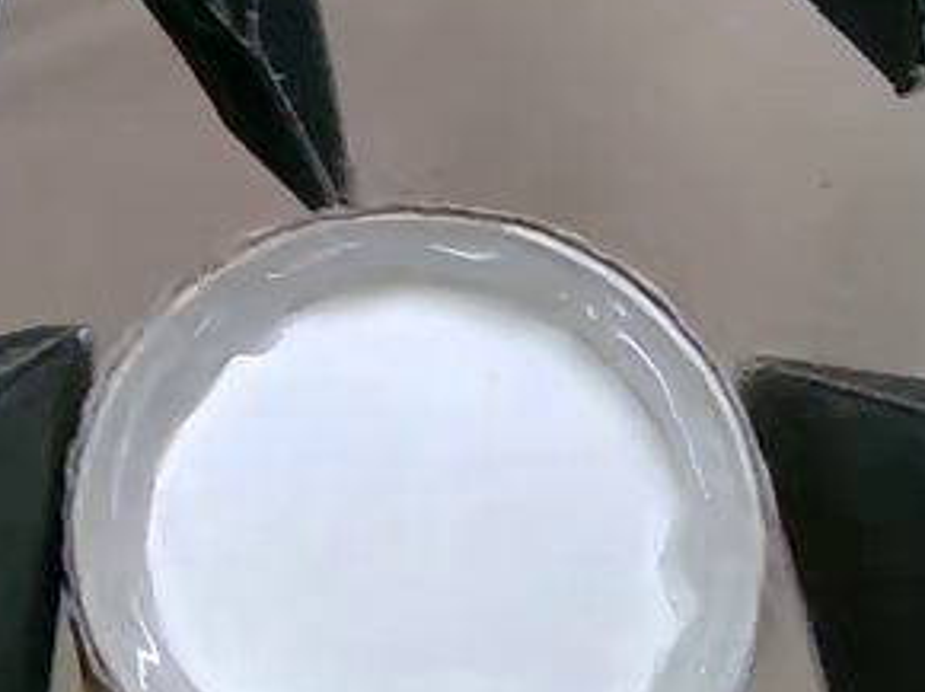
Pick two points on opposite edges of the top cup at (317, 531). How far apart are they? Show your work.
Real span: about 4.9 cm
Opposite edges: (71, 504), (763, 580)
Span in pixels = sqrt((763 - 71)^2 + (580 - 504)^2) = 696 px
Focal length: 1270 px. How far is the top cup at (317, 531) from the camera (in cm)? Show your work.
Depth = focal length * real span / span in pixels = 1270 * 4.9 / 696 = 8.9 cm
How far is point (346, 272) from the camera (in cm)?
10.2
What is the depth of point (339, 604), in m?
0.089
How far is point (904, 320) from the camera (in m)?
0.279
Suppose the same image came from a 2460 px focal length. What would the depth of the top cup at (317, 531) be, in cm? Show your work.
Depth = focal length * real span / span in pixels = 2460 * 4.9 / 696 = 17.3 cm
